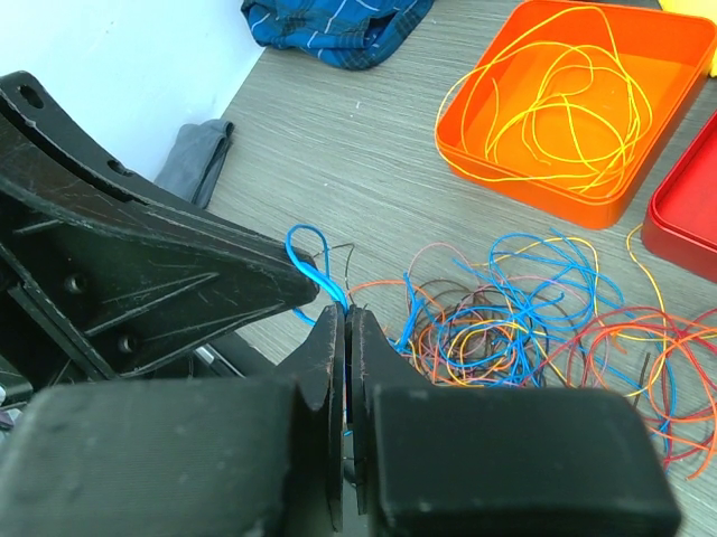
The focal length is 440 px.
- What's the z-distance of the point at [514, 307] from the camera?
1. 240 centimeters
2. 40 centimeters
3. 132 centimeters
4. 73 centimeters
- 2. 40 centimeters
- Which is closer: the point at [185, 197], the point at [632, 133]?
1. the point at [632, 133]
2. the point at [185, 197]
- 1. the point at [632, 133]
- Need to know how much deeper the point at [337, 45] is than the point at [541, 73].
1. 6 centimeters
2. 11 centimeters
- 2. 11 centimeters
